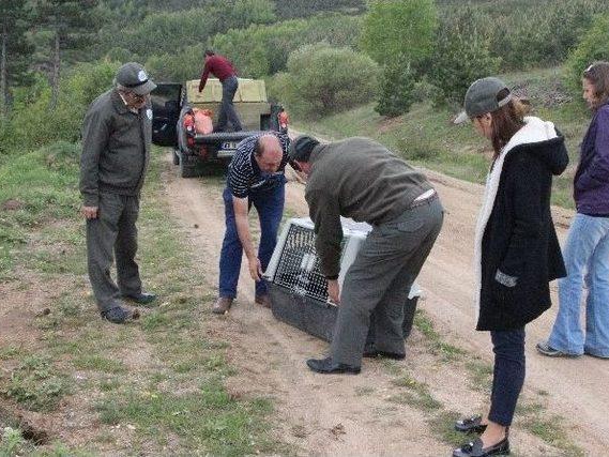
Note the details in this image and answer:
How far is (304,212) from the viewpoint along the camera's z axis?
12.3 m

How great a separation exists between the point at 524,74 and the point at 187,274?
26.9m

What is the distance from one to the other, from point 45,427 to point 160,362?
4.11 ft

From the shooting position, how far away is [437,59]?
1222 inches

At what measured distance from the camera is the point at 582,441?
4.70 metres

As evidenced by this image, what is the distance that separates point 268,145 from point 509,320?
98.1 inches

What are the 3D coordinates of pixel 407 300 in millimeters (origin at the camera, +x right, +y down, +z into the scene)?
(736, 514, 6180)

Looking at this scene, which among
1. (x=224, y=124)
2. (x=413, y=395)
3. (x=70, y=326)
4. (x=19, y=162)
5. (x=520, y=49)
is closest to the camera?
(x=413, y=395)

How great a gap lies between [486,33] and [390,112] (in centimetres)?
695

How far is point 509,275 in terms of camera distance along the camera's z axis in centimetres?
422

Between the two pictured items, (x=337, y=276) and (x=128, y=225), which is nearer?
(x=337, y=276)

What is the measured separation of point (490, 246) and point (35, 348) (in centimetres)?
342

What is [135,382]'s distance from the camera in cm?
544

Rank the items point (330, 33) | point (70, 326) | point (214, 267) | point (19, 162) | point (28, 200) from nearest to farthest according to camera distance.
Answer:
point (70, 326), point (214, 267), point (28, 200), point (19, 162), point (330, 33)

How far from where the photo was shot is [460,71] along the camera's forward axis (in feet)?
90.3

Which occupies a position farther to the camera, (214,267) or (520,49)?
(520,49)

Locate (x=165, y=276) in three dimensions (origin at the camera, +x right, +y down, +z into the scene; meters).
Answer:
(-1.36, 0.47, 8.42)

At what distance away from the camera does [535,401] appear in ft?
17.2

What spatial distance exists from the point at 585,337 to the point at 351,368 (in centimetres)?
176

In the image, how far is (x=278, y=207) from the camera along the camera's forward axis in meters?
7.02

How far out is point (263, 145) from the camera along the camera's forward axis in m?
6.14

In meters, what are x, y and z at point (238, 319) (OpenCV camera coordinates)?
(-0.53, 0.73, 6.92)

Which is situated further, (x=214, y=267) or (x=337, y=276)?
(x=214, y=267)
